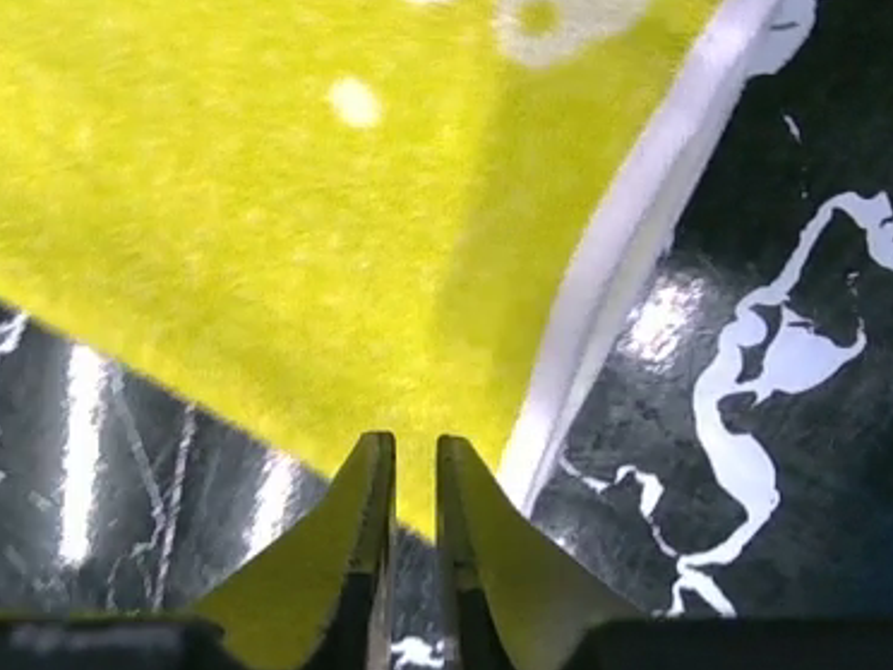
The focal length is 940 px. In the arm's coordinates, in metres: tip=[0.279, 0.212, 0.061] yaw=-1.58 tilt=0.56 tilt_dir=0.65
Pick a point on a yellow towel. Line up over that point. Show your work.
Yellow towel: pixel (236, 58)
Spot straight below the gripper: (475, 372)
Error right in the image ≈ -0.046 m
Error up in the image ≈ 0.055 m
Image right, in the arm's axes = (cos(yaw), sin(yaw)) = (cos(-1.58), sin(-1.58)) = (-0.009, -1.000)
Image up, in the arm's axes = (-sin(yaw), cos(yaw)) = (1.000, -0.009)
Move = error right × image right + error up × image up = -0.046 × (-0.009, -1.000) + 0.055 × (1.000, -0.009) = (0.055, 0.046) m
New position = tip + move = (0.279, 0.212) + (0.055, 0.046) = (0.334, 0.258) m
Length of the move = √(0.055² + 0.046²) = 0.072 m
Lined up to begin with (within 0.02 m)? 0.072 ≥ 0.02, so no
